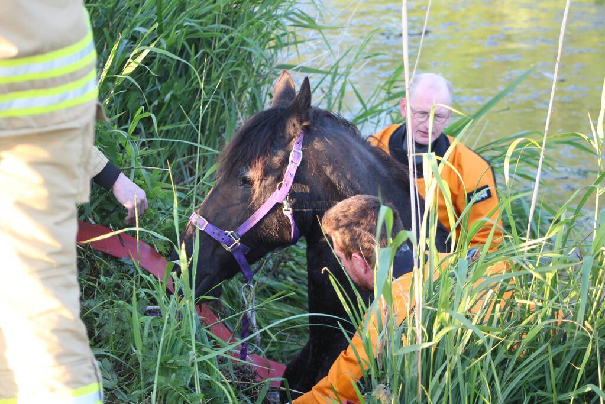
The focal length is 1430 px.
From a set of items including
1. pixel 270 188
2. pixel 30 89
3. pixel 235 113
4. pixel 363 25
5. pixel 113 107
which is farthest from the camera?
pixel 363 25

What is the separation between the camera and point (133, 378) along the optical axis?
4797 millimetres

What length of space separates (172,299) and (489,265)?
3.52 ft

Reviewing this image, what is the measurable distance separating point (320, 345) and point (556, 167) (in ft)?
23.0

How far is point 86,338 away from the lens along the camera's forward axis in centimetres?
328

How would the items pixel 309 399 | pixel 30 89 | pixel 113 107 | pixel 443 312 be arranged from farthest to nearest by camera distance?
pixel 113 107
pixel 309 399
pixel 443 312
pixel 30 89

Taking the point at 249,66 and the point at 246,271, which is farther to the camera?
the point at 249,66

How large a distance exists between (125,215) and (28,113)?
3.09m

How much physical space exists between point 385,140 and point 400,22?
36.1ft

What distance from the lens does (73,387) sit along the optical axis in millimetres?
3111

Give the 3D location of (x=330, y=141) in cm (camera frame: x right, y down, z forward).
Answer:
(11, -25, 583)

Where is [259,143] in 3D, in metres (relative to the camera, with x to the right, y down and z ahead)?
(-0.17, -0.24, 5.79)

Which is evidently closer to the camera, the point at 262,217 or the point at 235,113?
the point at 262,217

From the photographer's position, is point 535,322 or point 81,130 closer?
point 81,130

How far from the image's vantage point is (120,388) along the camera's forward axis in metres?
4.76

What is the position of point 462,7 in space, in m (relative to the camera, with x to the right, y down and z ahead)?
(2.65, -3.22, 23.70)

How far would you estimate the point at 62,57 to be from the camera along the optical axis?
3.07 m

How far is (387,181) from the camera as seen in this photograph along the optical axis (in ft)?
20.1

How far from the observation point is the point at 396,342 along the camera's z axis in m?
4.02

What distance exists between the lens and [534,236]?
9516 millimetres

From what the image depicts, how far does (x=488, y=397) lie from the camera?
3889mm

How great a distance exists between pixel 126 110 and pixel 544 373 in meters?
4.02

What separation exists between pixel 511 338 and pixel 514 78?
13401 millimetres
